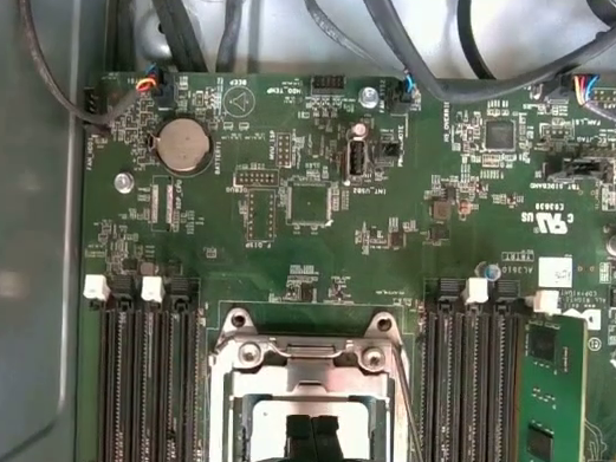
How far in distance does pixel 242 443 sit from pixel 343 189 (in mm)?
105

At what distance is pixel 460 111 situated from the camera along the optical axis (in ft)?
0.616

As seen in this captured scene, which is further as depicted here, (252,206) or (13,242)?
(252,206)

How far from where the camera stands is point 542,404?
16.2 cm

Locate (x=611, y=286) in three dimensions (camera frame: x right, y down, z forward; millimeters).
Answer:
(118, 22, 185)

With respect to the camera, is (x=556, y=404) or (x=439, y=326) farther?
(x=439, y=326)

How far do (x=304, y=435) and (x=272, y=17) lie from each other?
16.6 centimetres

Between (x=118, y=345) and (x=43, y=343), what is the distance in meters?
0.028

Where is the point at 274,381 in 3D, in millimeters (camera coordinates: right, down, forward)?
(-12, 55, 170)

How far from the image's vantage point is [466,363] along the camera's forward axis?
6.99 inches

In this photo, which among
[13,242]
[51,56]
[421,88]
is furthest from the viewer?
[421,88]

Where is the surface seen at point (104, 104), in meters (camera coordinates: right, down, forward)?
(-0.080, -0.049, 0.182)

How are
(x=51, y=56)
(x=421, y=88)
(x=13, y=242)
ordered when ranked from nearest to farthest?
(x=13, y=242)
(x=51, y=56)
(x=421, y=88)

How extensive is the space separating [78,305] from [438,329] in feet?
0.453

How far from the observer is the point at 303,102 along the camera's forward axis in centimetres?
18.6

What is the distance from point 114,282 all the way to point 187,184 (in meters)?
0.047

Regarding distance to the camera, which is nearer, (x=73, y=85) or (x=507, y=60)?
(x=73, y=85)

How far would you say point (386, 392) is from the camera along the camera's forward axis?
0.568ft

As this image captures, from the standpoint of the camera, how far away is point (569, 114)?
0.190 meters

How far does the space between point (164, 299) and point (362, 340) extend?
76 millimetres

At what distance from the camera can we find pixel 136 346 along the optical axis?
0.173 metres

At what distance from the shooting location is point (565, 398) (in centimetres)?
15.3

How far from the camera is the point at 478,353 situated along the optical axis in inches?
6.99
